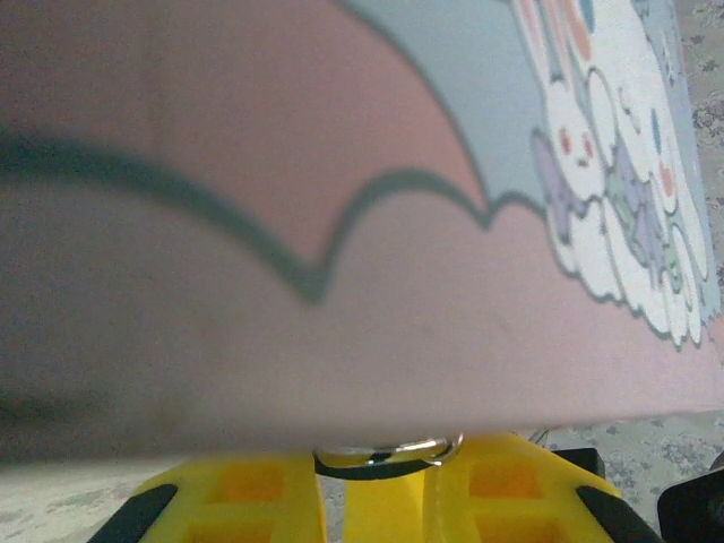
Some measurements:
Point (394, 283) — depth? About 6.8 centimetres from the camera.
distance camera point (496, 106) 9.3 centimetres or so.
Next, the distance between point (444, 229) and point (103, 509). Straight line: 13.7 centimetres.
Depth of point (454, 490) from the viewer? I'd say 6.6 centimetres.
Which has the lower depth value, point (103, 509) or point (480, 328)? That would be point (480, 328).
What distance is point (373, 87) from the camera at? Around 7.1 centimetres.
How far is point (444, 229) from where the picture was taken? Maybe 7.7 centimetres.
